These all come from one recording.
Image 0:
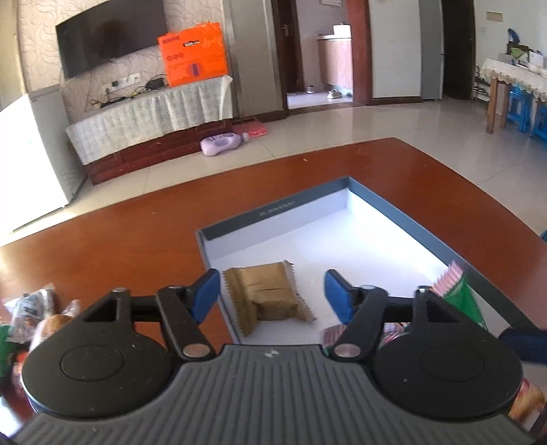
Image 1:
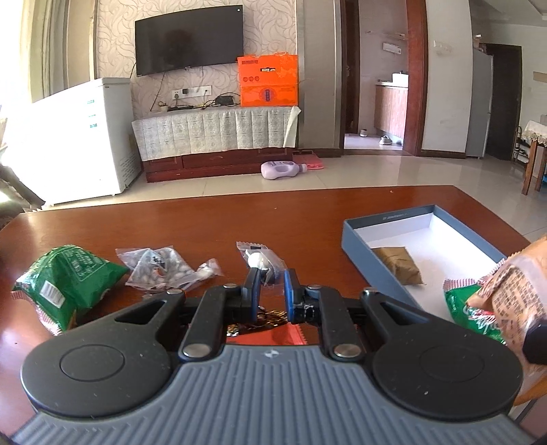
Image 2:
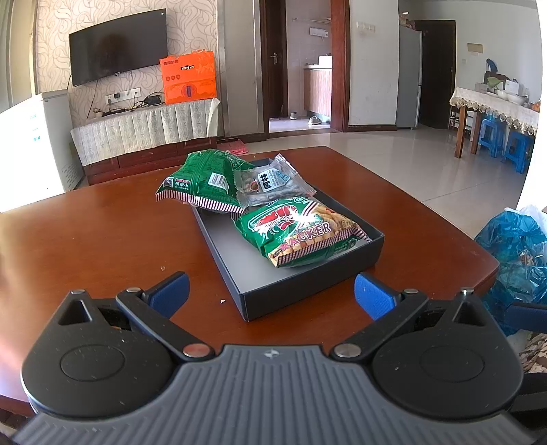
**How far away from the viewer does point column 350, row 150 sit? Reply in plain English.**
Close to 223.1 cm.

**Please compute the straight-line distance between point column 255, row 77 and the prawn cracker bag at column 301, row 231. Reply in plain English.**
Roughly 237.2 cm in a straight line.

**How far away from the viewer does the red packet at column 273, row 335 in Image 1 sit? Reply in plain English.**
Approximately 20.6 cm.

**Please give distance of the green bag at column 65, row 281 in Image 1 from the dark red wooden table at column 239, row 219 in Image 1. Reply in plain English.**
Roughly 28.1 cm in a straight line.

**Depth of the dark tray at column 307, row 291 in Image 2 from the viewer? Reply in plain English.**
Looks like 24.0 cm.

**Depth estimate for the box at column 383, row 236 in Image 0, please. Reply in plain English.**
Somewhere near 24.2 cm.

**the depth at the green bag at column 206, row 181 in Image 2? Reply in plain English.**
That's 30.8 cm.

